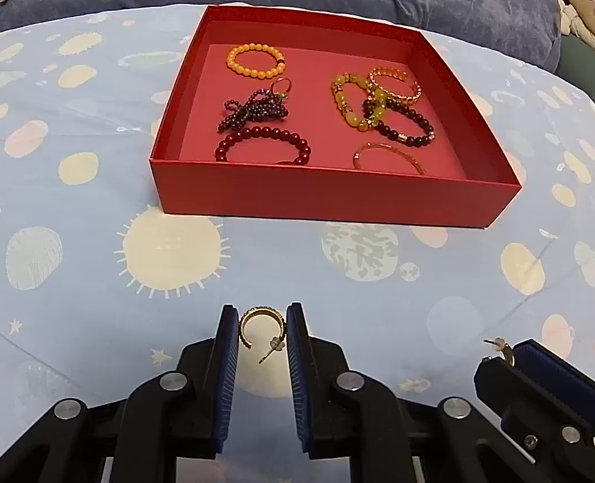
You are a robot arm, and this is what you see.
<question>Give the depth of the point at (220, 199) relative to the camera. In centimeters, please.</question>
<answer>~20.3 cm</answer>
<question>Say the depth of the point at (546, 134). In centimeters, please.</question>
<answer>~35.5 cm</answer>
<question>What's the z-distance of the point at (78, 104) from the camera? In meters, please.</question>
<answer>~0.261 m</answer>
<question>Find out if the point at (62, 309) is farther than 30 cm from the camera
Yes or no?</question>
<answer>no</answer>
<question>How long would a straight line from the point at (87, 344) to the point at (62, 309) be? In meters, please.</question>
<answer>~0.027 m</answer>
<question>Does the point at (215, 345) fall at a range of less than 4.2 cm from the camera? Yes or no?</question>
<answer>no</answer>
